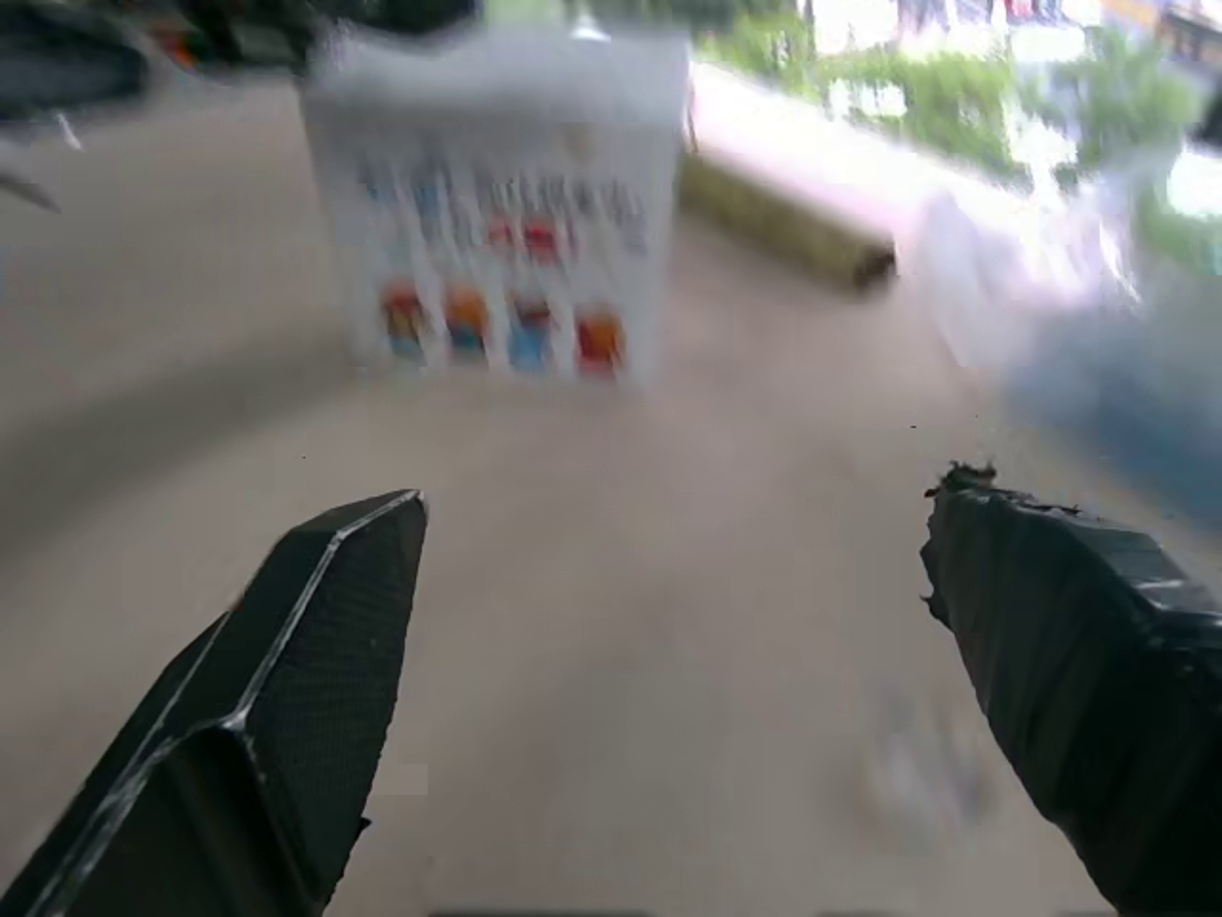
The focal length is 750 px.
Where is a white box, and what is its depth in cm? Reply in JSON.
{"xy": [506, 213], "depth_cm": 33.7}
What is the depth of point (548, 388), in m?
0.39
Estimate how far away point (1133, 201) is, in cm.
35.0
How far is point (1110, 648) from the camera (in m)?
0.07
